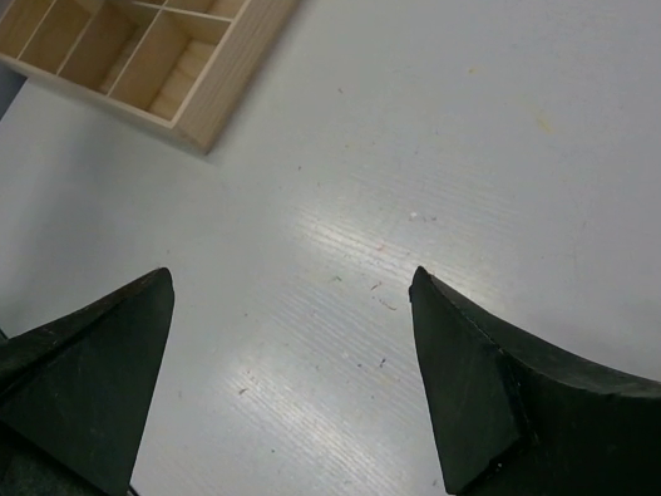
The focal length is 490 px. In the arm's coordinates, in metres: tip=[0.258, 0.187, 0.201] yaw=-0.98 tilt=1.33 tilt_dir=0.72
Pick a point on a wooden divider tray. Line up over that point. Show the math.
Wooden divider tray: at (164, 52)
Where the gripper would land: (445, 367)
Gap right in the image ≈ -0.246 m
Gap up in the image ≈ 0.329 m
Image right, in the arm's axes = (cos(yaw), sin(yaw)) = (cos(-0.98), sin(-0.98)) = (0.557, -0.830)
Image up, in the arm's axes = (-sin(yaw), cos(yaw)) = (0.830, 0.557)
Move = gap right × image right + gap up × image up = -0.246 × (0.557, -0.830) + 0.329 × (0.830, 0.557) = (0.136, 0.387) m
Target = tip + move = (0.258, 0.187) + (0.136, 0.387) = (0.394, 0.574) m
Length of the move = √(0.136² + 0.387²) = 0.410 m
Already lined up (within 0.02 m)? 0.410 ≥ 0.02, so no
